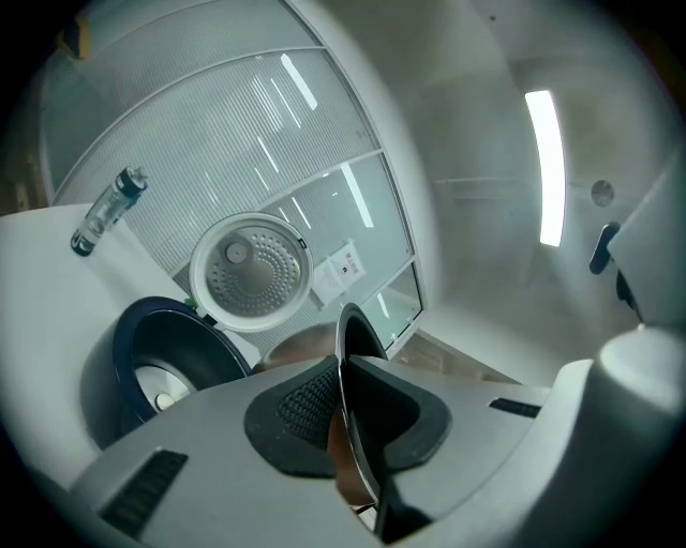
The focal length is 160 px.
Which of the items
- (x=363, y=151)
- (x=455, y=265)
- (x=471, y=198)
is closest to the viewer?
(x=363, y=151)

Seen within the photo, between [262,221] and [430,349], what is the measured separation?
4.07 metres

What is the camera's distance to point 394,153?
4.136 ft

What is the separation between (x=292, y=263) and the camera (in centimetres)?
37.4

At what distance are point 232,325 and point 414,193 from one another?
1823mm

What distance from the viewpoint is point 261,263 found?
32.8 cm

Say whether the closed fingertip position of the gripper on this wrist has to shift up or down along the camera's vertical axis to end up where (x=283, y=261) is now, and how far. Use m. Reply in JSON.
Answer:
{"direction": "up", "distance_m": 0.087}

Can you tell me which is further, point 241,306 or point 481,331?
point 481,331

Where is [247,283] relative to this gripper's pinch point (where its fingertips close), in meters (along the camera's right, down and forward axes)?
(-0.213, -0.039, 0.211)

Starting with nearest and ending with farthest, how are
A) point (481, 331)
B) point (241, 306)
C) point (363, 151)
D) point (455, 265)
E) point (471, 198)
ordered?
point (241, 306)
point (363, 151)
point (471, 198)
point (481, 331)
point (455, 265)

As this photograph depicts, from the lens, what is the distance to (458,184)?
1.42 metres

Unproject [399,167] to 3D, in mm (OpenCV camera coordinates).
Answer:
(543, -1037, 1319)

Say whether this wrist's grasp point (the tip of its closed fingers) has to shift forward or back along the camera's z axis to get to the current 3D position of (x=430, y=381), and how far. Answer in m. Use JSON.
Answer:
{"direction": "back", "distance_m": 0.045}

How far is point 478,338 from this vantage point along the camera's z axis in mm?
1661

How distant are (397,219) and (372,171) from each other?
1.669 ft

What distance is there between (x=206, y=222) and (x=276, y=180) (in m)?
0.48

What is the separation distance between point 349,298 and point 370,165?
1.15 m

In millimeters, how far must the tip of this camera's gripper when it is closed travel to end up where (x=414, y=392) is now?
55

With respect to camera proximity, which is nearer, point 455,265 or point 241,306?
point 241,306

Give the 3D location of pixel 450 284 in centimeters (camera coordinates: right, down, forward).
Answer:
(177.4, 12.8, 235.3)

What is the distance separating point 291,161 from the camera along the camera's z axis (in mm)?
882

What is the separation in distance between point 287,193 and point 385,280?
45.59 inches

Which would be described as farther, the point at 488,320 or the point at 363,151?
the point at 488,320

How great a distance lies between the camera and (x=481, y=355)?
4.898ft

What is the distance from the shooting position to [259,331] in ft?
1.17

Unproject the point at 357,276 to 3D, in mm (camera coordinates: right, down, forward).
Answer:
(132, 3, 1370)

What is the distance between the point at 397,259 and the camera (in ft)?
5.21
